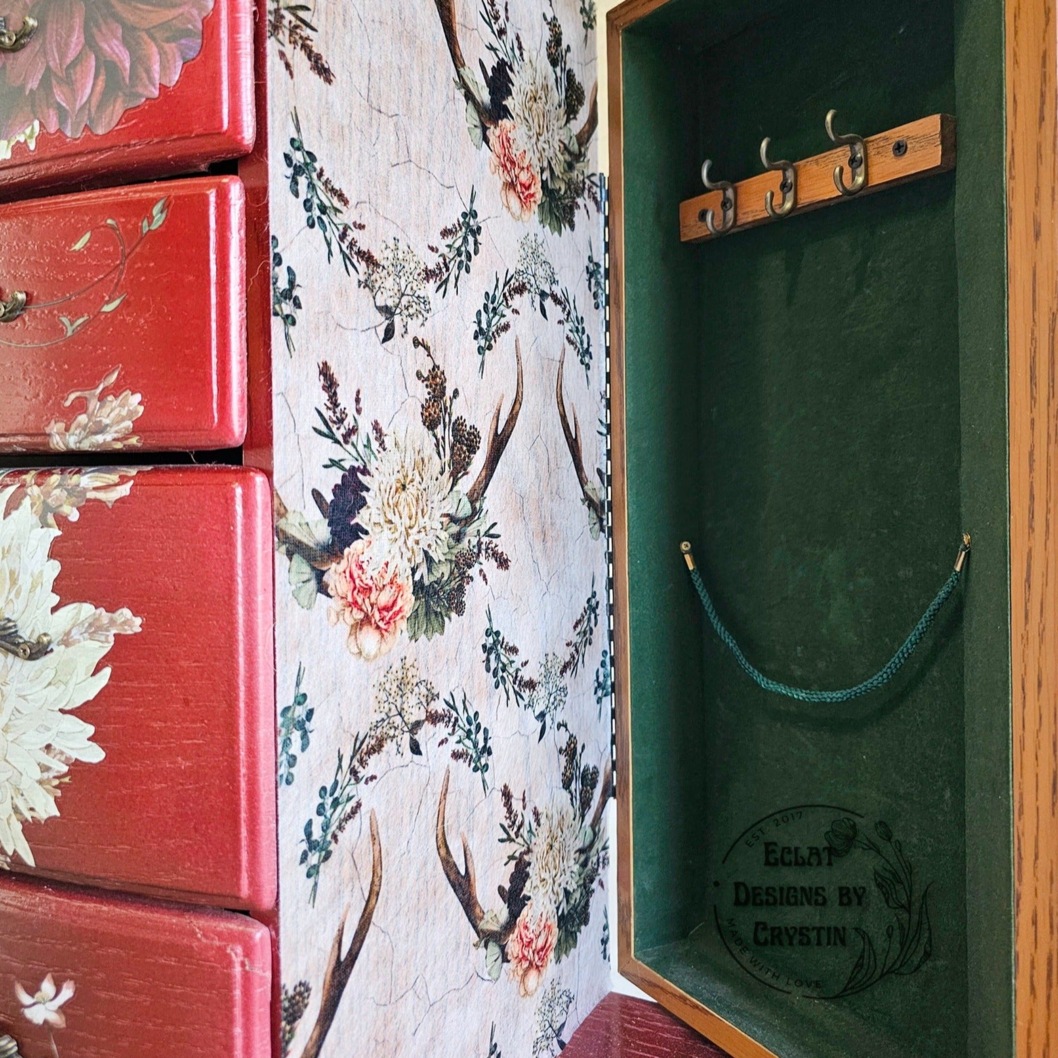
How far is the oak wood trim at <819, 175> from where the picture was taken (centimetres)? Roughly 47.6 cm
